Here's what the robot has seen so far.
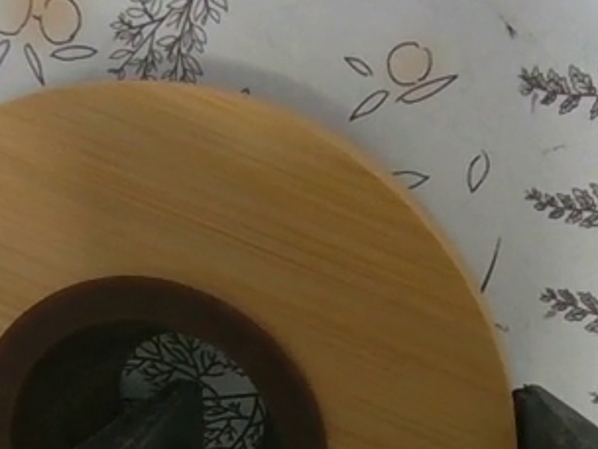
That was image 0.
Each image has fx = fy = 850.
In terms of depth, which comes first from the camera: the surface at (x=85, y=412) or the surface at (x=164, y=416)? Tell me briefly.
It looks like the surface at (x=164, y=416) is nearer.

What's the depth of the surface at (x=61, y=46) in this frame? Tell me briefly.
Maybe 6.2 in.

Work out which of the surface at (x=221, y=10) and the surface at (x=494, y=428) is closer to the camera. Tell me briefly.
Should be the surface at (x=494, y=428).

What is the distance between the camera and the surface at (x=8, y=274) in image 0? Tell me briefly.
Its depth is about 5.4 in.

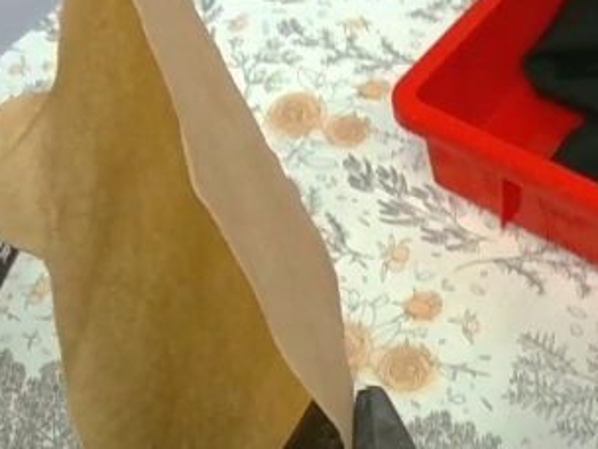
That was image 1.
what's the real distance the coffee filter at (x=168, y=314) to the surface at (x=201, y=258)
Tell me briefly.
~0.4 in

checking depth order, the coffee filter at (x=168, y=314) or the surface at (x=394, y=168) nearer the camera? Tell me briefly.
I'd say the coffee filter at (x=168, y=314).

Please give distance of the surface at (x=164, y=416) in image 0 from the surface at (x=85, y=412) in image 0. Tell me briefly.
Close to 1.5 in.

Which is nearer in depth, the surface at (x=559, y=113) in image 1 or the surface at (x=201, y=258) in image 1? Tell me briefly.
The surface at (x=201, y=258) in image 1 is closer.

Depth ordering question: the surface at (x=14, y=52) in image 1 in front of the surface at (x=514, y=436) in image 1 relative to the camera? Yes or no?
No

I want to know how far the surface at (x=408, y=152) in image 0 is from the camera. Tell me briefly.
Depth: 5.8 in.

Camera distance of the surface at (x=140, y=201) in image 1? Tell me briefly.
Estimated at 4.9 in.

